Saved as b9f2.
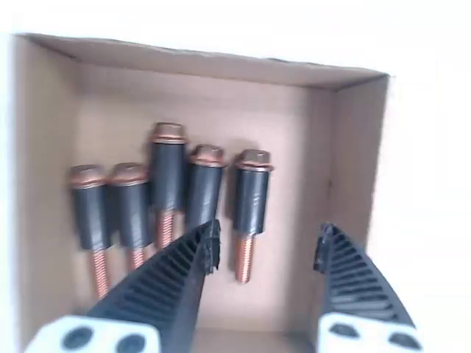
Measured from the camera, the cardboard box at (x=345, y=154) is 18.7 centimeters away.
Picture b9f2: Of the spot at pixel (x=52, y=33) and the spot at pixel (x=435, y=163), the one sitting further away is the spot at pixel (x=435, y=163).
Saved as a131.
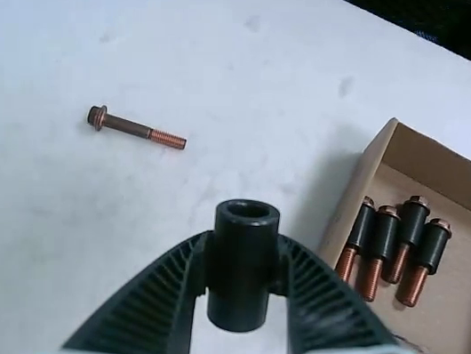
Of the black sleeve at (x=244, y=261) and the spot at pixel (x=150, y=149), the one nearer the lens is the black sleeve at (x=244, y=261).
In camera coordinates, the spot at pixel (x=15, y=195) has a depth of 28.3 centimeters.
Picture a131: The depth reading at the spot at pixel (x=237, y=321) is 12.8 centimeters.
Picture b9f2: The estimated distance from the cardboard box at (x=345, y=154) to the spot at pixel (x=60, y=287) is 17.1 centimeters.
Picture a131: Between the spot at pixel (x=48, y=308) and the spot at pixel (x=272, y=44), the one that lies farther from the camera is the spot at pixel (x=272, y=44).
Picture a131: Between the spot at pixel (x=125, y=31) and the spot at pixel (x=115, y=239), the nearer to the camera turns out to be the spot at pixel (x=115, y=239).
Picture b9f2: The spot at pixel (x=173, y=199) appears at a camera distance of 17.8 centimeters.
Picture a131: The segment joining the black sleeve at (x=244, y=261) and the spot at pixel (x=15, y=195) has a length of 22.4 centimeters.
